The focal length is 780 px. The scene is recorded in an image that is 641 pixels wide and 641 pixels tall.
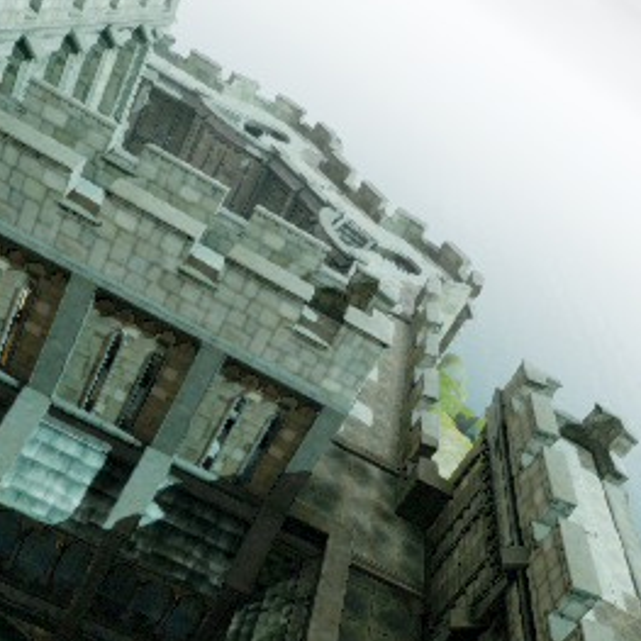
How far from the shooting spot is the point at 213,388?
19298mm

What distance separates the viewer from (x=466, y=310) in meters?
44.0

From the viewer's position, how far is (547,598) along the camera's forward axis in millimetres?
14158

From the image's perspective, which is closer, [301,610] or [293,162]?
[301,610]

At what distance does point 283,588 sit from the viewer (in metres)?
19.7

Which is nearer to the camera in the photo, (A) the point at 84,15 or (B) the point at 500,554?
(B) the point at 500,554

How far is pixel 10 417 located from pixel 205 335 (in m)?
5.22

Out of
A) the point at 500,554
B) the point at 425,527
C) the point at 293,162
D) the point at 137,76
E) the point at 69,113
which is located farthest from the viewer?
the point at 293,162

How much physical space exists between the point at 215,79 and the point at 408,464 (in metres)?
39.1

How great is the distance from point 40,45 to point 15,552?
15.3m

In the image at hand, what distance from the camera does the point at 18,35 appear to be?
83.2 feet

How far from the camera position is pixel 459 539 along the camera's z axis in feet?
68.5

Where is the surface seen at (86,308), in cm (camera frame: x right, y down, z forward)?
(-521, -13, 1870)

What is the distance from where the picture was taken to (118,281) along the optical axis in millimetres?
18395

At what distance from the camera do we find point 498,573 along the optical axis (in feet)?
56.4

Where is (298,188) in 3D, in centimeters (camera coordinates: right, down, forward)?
(-100, -763, 4902)

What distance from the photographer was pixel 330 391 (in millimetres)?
18667

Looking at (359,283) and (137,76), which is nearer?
(359,283)

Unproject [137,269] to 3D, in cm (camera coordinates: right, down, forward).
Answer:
(-394, -100, 1822)

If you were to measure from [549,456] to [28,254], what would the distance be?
12785 mm

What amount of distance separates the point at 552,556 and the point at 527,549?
1214 mm

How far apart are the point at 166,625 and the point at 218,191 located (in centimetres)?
1179

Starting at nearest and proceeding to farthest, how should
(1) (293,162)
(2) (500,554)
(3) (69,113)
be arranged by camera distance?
(2) (500,554) < (3) (69,113) < (1) (293,162)
